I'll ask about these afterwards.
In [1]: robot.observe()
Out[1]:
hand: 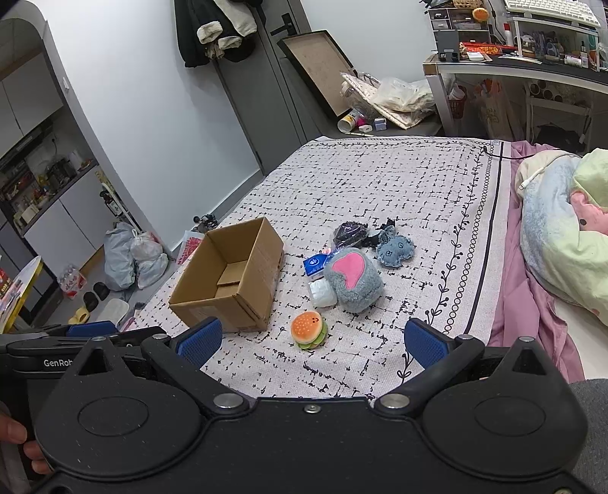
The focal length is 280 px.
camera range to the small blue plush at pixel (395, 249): 0.456 metres
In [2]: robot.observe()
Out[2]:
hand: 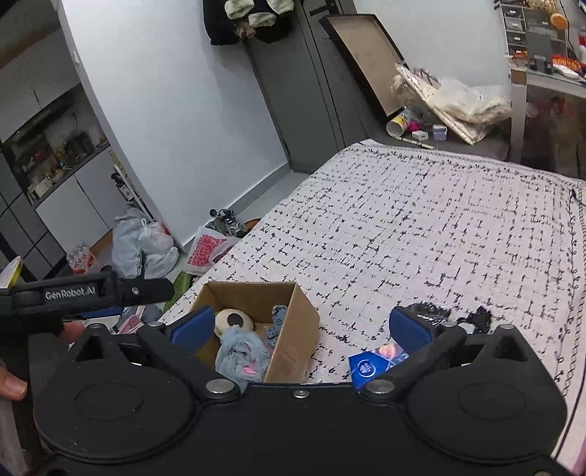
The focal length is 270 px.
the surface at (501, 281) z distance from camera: 0.308 metres
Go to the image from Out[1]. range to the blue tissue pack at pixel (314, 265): 0.500 metres
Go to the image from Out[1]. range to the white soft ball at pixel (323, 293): 0.437 metres
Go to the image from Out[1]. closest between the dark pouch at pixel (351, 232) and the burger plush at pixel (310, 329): the burger plush
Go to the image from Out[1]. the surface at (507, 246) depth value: 0.401 metres
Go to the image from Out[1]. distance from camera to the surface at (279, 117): 1.678 metres
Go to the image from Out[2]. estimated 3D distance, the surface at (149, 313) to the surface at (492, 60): 1.892 metres
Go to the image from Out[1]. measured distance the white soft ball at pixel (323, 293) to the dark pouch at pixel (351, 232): 0.140 metres
